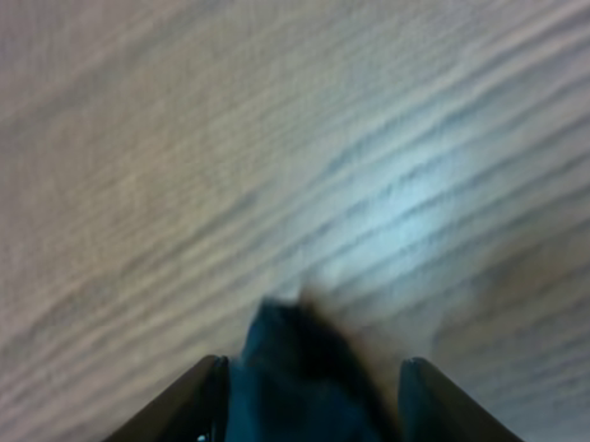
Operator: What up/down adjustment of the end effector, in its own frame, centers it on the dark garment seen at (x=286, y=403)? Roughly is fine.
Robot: Down 4cm.
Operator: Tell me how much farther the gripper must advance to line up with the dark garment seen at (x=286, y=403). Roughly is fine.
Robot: 3cm.
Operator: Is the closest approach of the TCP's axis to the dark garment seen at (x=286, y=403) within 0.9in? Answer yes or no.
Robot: No.
